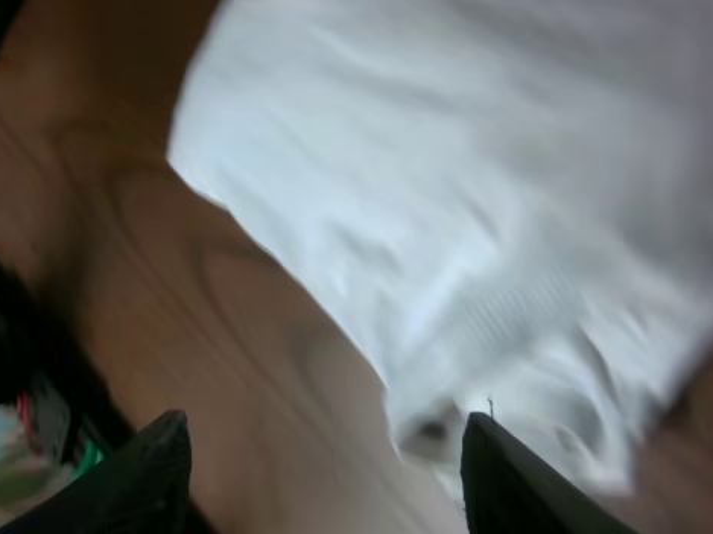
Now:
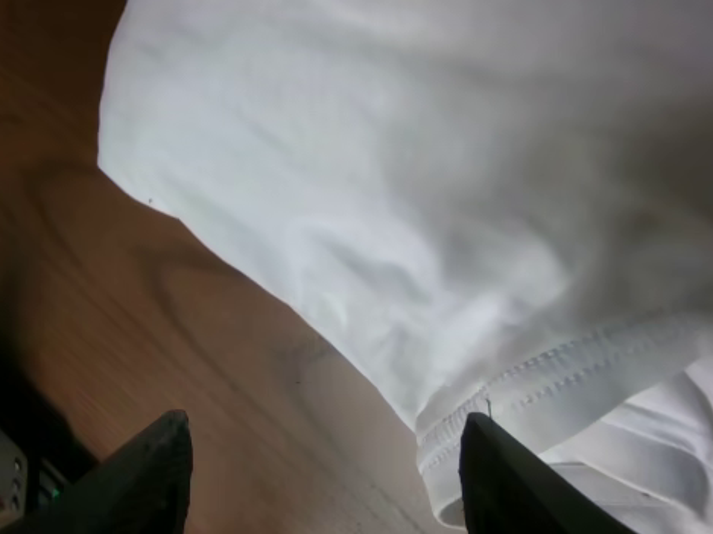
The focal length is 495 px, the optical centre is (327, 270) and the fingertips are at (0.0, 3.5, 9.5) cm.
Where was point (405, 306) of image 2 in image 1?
[388, 279]
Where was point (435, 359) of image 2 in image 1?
[407, 324]
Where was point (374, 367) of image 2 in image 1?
[362, 332]
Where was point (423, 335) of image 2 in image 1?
[399, 304]
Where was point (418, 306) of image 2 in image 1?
[398, 279]
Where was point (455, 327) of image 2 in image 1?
[423, 297]
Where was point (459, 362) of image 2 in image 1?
[424, 326]
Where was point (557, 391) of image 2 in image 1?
[489, 346]
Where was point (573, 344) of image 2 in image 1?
[501, 304]
